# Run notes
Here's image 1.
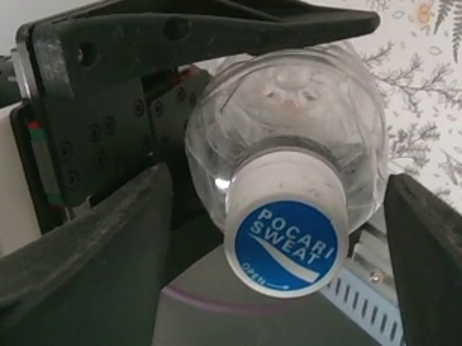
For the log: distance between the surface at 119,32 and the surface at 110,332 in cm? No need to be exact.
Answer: Approx. 11 cm.
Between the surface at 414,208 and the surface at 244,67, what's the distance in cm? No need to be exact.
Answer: Approx. 10 cm.
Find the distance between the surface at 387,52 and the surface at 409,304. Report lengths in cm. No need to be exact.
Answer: Approx. 37 cm.
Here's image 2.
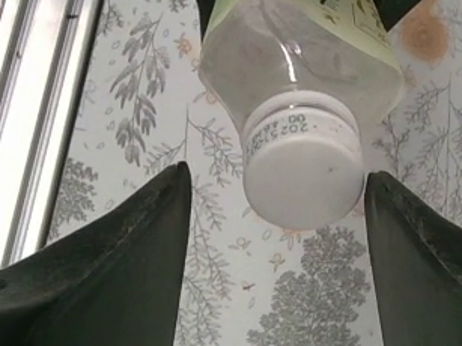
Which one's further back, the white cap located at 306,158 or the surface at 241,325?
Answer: The surface at 241,325.
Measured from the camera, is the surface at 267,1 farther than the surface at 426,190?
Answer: No.
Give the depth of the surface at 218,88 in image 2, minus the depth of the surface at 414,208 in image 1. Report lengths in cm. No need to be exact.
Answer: 6 cm.
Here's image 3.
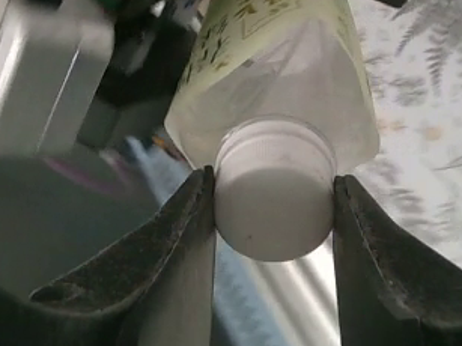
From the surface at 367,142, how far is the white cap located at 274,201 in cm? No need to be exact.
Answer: Approx. 7 cm.
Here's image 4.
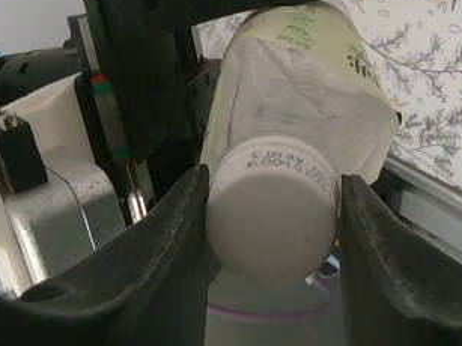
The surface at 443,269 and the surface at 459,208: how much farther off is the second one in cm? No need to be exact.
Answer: Approx. 32 cm.
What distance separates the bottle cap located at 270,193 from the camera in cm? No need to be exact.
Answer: Approx. 13 cm.
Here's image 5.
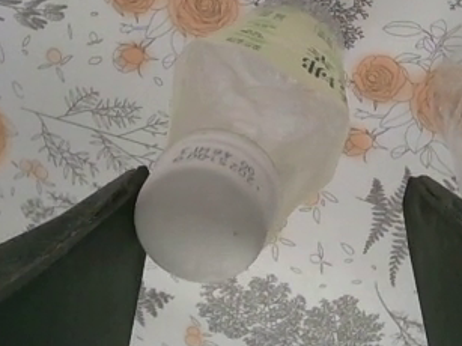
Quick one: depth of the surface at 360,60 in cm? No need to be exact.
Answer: Approx. 32 cm.
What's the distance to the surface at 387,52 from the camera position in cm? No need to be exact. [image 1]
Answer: Approx. 45 cm.
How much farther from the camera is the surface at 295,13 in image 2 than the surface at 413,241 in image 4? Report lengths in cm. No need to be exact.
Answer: 7 cm.
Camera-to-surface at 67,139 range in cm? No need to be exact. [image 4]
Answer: Approx. 19 cm.
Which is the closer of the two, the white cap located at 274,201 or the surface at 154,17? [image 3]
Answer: The white cap located at 274,201.
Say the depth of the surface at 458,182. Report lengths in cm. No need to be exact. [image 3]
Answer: Approx. 38 cm.
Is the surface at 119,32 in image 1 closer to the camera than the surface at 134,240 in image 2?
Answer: No.
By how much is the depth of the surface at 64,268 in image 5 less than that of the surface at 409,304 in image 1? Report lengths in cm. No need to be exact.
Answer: 2 cm.
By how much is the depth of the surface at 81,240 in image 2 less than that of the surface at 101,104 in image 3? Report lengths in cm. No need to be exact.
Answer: 10 cm.
